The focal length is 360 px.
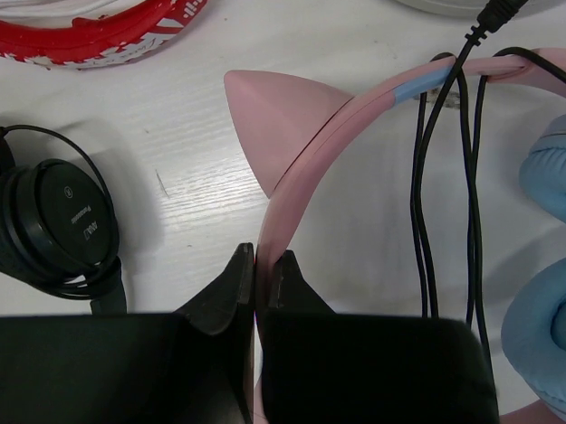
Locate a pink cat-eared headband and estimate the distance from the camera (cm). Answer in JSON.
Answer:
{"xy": [310, 140], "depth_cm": 12.1}

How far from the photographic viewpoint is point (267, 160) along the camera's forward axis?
131 mm

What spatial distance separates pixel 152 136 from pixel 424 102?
0.162 m

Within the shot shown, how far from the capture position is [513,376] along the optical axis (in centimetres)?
22.7

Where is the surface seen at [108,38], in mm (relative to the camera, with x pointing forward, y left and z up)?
(186, 92, 92)

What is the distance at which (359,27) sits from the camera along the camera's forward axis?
0.203 m

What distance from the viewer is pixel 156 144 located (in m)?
0.221

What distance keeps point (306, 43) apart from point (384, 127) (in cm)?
6.7

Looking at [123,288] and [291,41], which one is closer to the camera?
[291,41]

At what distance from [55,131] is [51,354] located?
233mm

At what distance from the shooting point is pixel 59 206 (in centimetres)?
18.1

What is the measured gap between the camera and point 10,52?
0.193 meters

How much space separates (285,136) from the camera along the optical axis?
125 mm

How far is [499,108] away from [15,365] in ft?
0.783

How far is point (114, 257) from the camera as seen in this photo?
21.2 centimetres

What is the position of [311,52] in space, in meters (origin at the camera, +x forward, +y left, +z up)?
(0.207, -0.017, 0.092)

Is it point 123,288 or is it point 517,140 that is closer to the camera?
point 517,140
